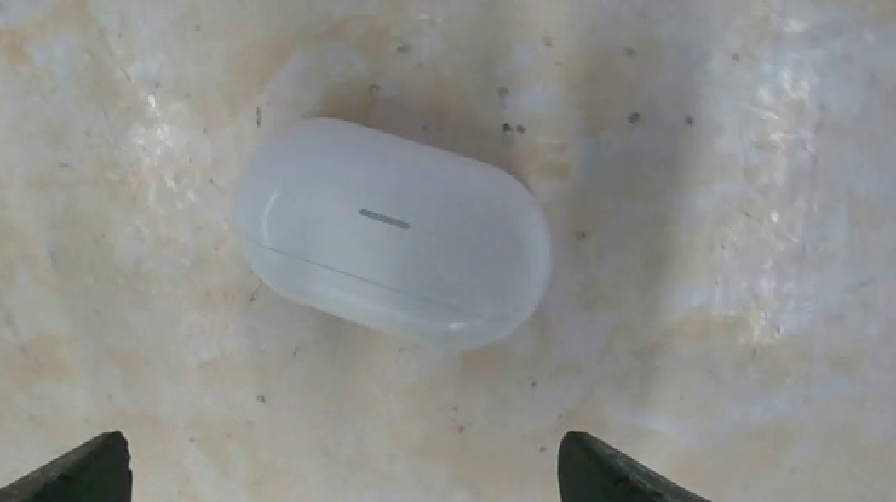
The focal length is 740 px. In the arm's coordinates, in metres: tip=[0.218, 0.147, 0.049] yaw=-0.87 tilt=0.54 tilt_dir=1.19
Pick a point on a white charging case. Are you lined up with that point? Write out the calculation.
White charging case: at (392, 228)
Going straight down, the gripper lands at: (389, 370)
Error right in the image ≈ 0.004 m
Error up in the image ≈ 0.040 m
Image right, in the arm's axes = (cos(yaw), sin(yaw)) = (cos(-0.87), sin(-0.87)) = (0.645, -0.764)
Image up, in the arm's axes = (-sin(yaw), cos(yaw)) = (0.764, 0.645)
Move = error right × image right + error up × image up = 0.004 × (0.645, -0.764) + 0.040 × (0.764, 0.645) = (0.033, 0.023) m
New position = tip + move = (0.218, 0.147) + (0.033, 0.023) = (0.251, 0.170) m
Distance to move = √(0.033² + 0.023²) = 0.040 m
Lined up (within 0.02 m)? 0.040 ≥ 0.02, so no
